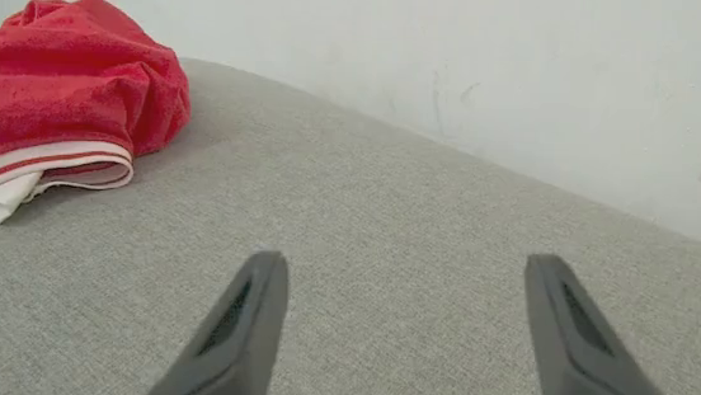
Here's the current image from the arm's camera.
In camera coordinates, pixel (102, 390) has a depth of 25.6 centimetres.
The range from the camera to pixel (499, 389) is 25.5 centimetres.
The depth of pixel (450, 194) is 39.9 centimetres.
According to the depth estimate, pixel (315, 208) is 36.9 centimetres from the camera.
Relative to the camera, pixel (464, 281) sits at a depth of 31.5 centimetres.
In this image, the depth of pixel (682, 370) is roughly 26.9 centimetres.
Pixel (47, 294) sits 30.3 centimetres from the camera.
